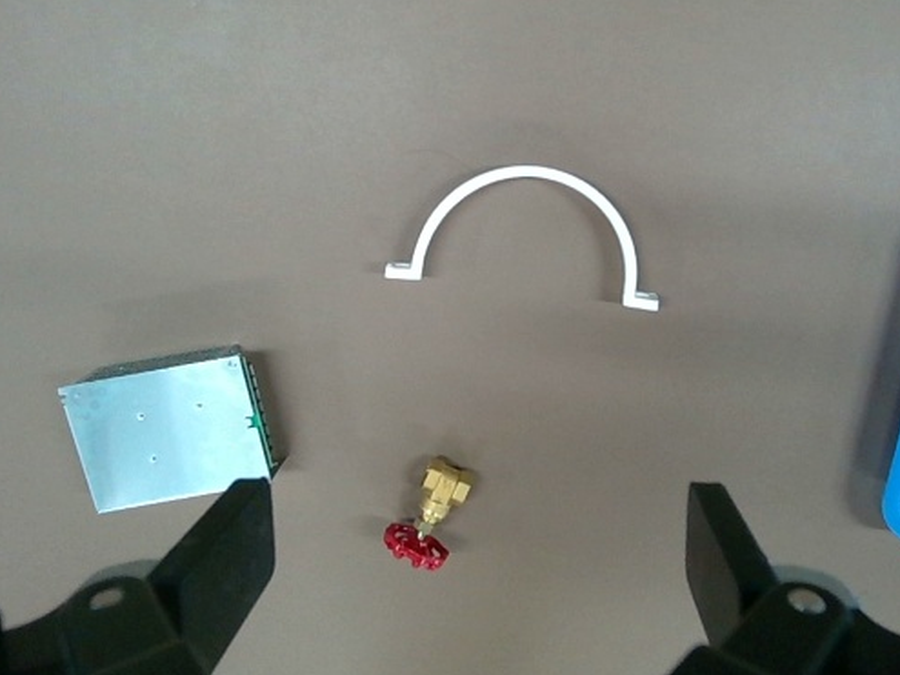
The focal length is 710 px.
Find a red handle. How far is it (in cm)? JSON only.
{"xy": [417, 546], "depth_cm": 52.7}
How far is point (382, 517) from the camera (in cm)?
55.6
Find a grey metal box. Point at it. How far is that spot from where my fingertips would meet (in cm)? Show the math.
Where the fingertips would meet: at (479, 519), depth ~ 16.4 cm
Grey metal box: at (166, 424), depth ~ 49.7 cm
Ahead = object depth - fingertip depth = 49.7 - 16.4 = 33.3 cm
Right of the fingertips ~ -24.4 cm
Down from the fingertips ~ 6.0 cm
Total distance = sqrt(ahead**2 + right**2 + down**2) = sqrt(33.3**2 + (-24.4)**2 + 6.0**2) = 41.7 cm
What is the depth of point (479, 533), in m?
0.562
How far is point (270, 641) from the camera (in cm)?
57.0
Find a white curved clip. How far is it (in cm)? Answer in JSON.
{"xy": [522, 173], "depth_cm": 49.3}
